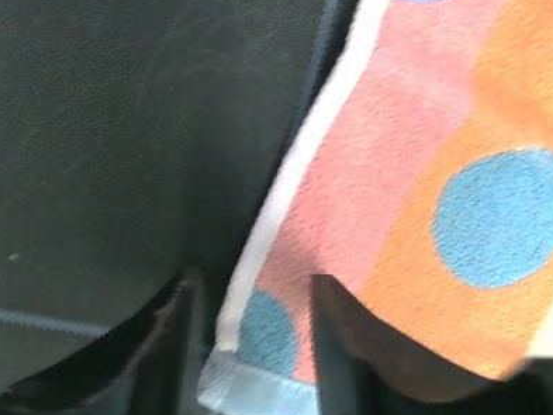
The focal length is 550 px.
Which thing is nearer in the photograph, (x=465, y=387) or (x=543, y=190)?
(x=465, y=387)

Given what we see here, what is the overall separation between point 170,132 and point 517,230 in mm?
103

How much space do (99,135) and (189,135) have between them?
2.2 centimetres

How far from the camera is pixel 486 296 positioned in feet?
0.54

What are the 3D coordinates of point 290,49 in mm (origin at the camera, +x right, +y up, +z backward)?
(4, 40, -141)

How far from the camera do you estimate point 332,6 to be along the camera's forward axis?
14.0cm

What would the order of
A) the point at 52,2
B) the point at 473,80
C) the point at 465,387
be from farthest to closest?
the point at 473,80 → the point at 52,2 → the point at 465,387

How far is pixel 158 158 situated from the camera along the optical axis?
141 mm

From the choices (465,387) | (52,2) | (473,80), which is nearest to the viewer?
(465,387)

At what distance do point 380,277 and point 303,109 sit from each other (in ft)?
0.17

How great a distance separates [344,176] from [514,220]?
0.177 feet

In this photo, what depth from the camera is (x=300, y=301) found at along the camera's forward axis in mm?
157

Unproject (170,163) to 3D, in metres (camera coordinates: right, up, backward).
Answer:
(-0.027, 0.011, -0.141)

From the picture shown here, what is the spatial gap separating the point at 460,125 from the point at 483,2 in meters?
0.03

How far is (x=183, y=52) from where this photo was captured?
5.35 inches

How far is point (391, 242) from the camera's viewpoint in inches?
6.13

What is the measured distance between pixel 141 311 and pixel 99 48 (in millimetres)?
64

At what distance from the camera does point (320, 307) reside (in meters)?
0.12

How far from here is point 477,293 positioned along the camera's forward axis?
0.17 meters

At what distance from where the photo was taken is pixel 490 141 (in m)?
0.15

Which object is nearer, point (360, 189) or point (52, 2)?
point (52, 2)

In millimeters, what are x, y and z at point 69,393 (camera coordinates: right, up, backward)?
(-27, -24, -71)

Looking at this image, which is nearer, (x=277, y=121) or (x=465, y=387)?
(x=465, y=387)
